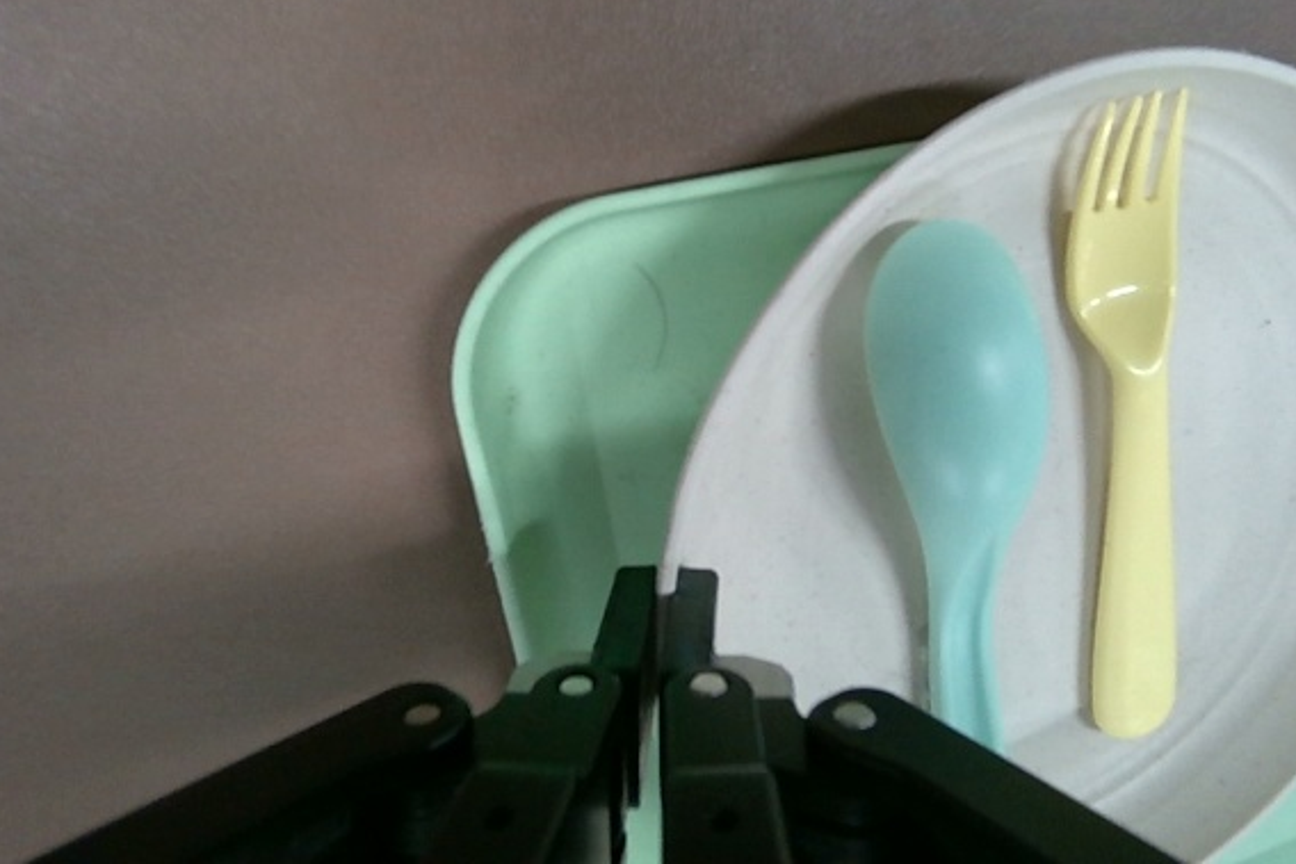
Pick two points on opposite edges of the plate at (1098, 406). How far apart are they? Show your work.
Real span ~ 13.8 cm
Edges: (997, 659), (1239, 55)
Span in pixels = sqrt((1239 - 997)**2 + (659 - 55)**2) = 651 px
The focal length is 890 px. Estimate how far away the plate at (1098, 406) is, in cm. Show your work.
Distance from the camera = focal length * real span / span in pixels = 890 * 13.8 / 651 = 18.9 cm
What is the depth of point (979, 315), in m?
0.17
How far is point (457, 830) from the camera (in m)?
0.09
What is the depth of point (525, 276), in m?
0.16
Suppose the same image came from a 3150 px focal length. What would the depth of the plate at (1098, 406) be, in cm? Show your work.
Distance from the camera = focal length * real span / span in pixels = 3150 * 13.8 / 651 = 66.8 cm
